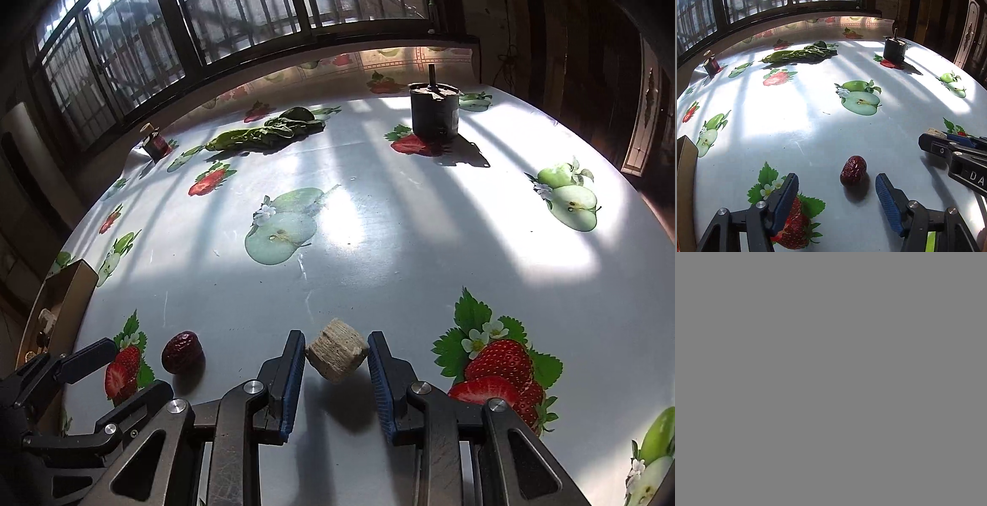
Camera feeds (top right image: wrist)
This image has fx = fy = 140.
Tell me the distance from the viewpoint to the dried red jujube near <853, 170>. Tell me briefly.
Somewhere near 121mm.
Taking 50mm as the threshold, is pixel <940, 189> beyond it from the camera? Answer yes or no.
Yes
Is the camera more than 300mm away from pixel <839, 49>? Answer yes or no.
Yes
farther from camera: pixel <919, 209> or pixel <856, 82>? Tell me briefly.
Pixel <856, 82>, I'd say.
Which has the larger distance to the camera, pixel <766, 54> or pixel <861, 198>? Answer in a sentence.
That's pixel <766, 54>.
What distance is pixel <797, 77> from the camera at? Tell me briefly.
266mm from the camera.
